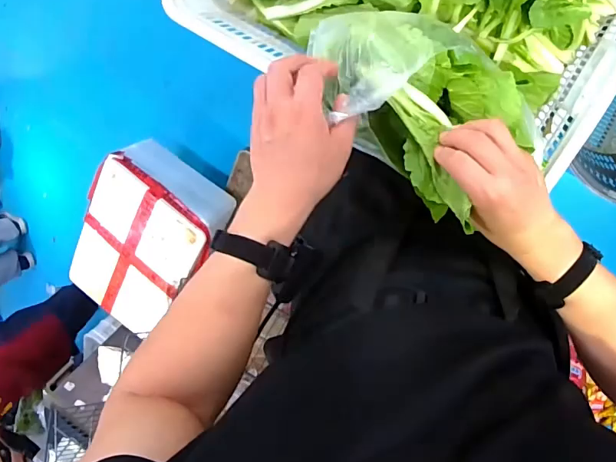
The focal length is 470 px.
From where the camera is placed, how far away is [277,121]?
1.424 feet

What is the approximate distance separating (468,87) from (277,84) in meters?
0.197

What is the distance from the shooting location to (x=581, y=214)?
1055 millimetres

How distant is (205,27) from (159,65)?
1.247 metres

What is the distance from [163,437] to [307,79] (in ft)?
1.117

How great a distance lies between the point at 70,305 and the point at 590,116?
83.61 inches

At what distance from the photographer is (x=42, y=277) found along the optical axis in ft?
7.839

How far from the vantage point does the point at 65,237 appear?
229.9 centimetres

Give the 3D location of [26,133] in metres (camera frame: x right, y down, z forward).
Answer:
(-1.441, -0.439, 2.043)

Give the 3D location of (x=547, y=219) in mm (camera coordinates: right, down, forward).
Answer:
(233, -6, 419)

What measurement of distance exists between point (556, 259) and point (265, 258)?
283mm

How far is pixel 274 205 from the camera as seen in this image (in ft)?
1.435

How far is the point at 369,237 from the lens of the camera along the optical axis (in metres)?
0.581

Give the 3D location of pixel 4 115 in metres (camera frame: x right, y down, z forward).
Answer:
(-1.586, -0.528, 2.009)

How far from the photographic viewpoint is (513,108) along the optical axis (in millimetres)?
467

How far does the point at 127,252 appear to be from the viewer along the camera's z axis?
4.820 feet

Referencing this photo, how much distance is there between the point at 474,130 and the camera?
0.409 meters
